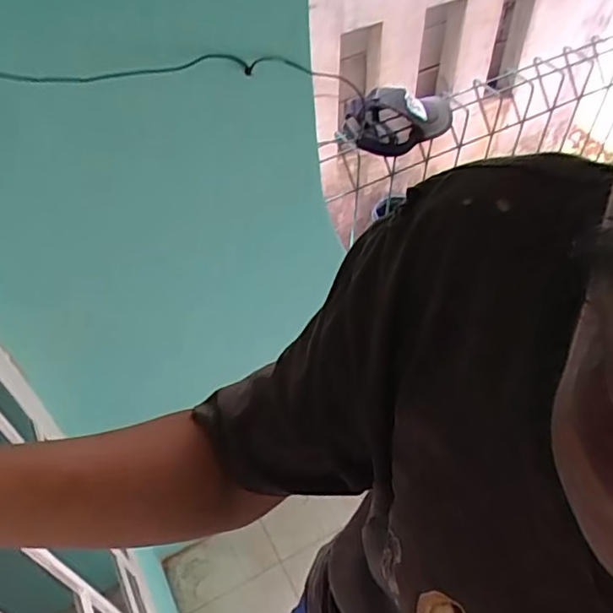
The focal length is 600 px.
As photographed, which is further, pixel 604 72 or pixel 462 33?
pixel 462 33

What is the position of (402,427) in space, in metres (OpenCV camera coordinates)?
(0.048, 0.060, 0.298)

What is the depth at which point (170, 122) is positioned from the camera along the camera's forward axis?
3.306 feet

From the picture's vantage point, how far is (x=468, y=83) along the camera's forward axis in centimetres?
210.6

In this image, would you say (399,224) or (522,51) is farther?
(522,51)

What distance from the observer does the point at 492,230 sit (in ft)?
0.851

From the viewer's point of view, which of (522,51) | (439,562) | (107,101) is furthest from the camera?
(522,51)

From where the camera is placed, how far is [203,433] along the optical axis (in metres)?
0.391

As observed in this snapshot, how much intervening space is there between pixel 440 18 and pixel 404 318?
191.1 centimetres

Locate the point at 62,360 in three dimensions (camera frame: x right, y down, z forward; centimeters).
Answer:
(-56.4, 12.6, 138.8)

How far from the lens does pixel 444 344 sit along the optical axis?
268 millimetres

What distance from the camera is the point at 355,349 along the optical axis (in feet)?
1.003

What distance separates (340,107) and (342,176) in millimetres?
256

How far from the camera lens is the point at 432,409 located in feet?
0.898

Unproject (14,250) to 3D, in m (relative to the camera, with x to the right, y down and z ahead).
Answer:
(-0.560, -0.108, 1.153)

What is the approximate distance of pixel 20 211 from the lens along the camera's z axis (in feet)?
3.552

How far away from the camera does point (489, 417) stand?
0.815ft

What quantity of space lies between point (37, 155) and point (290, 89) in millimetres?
448

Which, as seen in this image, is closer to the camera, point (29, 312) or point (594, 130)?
point (29, 312)

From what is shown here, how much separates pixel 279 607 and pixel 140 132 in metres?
1.893

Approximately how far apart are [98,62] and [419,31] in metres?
1.155

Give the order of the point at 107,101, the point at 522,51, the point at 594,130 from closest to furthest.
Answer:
the point at 107,101 < the point at 594,130 < the point at 522,51

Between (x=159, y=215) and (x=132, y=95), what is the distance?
371 millimetres
